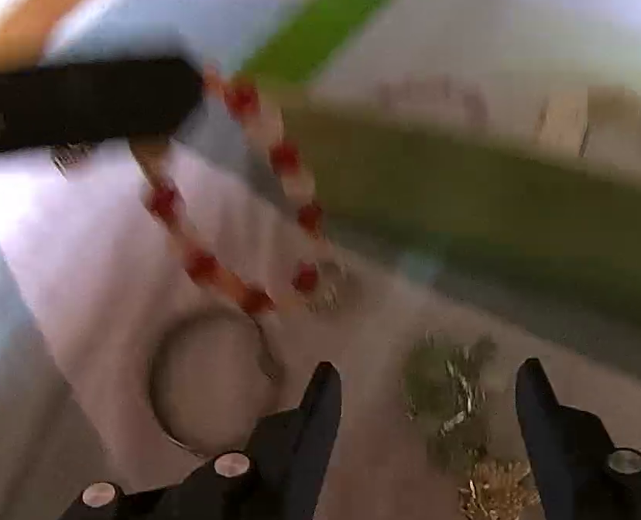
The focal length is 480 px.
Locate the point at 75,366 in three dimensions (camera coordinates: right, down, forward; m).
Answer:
(-0.123, 0.051, 0.209)

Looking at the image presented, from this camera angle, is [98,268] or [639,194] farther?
[98,268]

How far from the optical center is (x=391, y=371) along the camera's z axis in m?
0.155

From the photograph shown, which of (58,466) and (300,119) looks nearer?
(300,119)

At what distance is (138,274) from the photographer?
223 mm

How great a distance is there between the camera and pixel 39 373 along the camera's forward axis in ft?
0.710

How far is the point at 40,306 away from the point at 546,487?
0.867 ft

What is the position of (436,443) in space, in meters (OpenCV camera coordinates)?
(0.034, 0.057, 0.137)

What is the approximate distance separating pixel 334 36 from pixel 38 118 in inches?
6.00

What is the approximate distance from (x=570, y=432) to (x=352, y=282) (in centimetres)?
10.8

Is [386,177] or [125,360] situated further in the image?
[125,360]

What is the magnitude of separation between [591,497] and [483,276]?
0.335 ft

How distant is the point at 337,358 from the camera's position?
0.165m

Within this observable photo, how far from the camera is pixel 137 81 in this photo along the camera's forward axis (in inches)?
2.82

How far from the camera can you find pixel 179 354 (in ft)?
0.624

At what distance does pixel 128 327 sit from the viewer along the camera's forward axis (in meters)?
0.208

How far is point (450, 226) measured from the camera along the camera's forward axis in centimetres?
14.3
